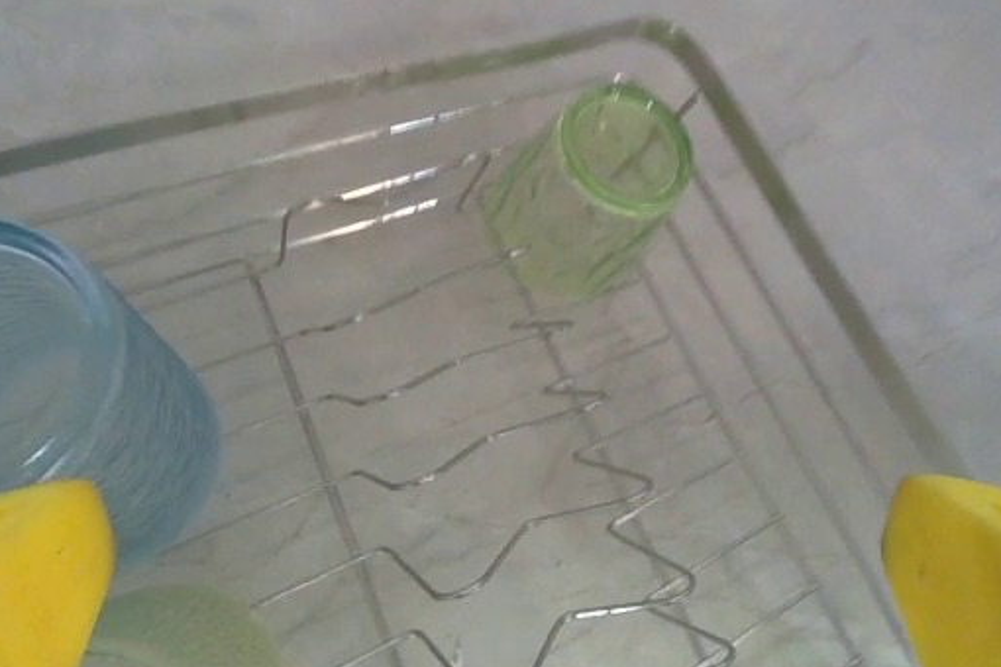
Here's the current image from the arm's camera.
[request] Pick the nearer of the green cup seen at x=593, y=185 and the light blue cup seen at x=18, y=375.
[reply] The nearer one is the light blue cup.
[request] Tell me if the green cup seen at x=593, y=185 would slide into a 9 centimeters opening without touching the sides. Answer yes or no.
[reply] Yes.
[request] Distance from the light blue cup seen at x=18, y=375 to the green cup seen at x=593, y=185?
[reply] Around 194 millimeters.
